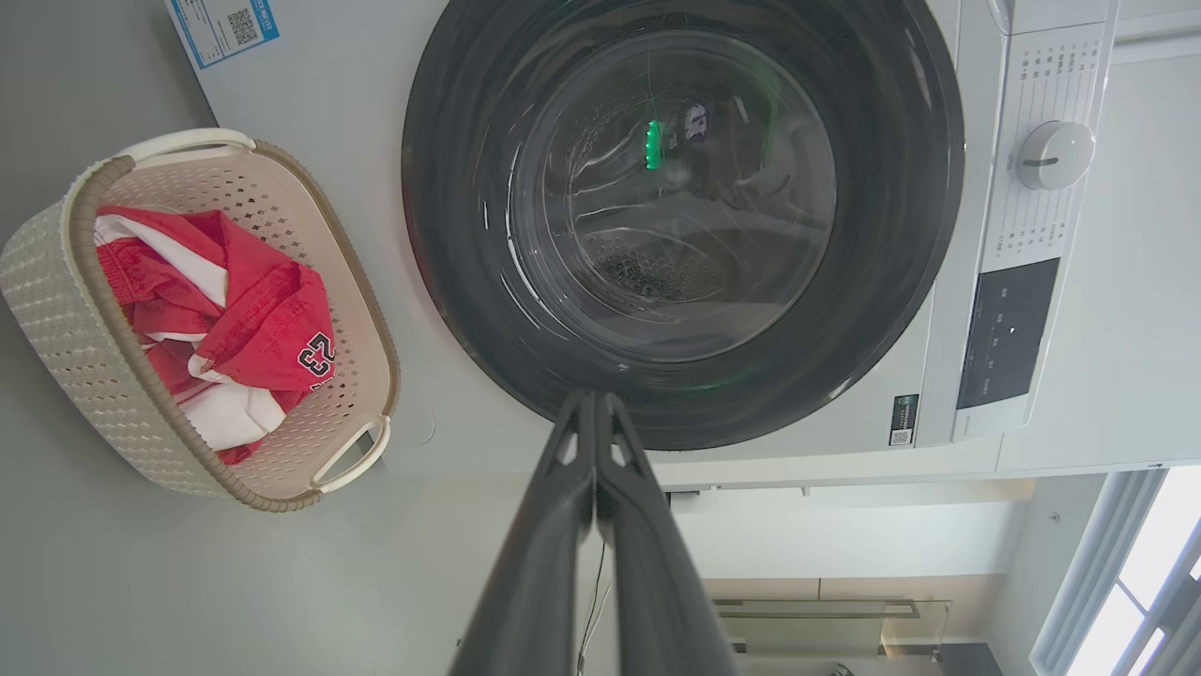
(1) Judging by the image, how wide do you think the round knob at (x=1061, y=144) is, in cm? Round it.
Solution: Somewhere near 6 cm.
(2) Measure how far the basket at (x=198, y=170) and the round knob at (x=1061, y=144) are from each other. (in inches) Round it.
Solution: Looks like 27 in.
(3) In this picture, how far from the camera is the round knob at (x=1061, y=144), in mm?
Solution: Its depth is about 354 mm.
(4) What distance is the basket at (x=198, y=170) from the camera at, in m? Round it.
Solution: About 0.34 m.
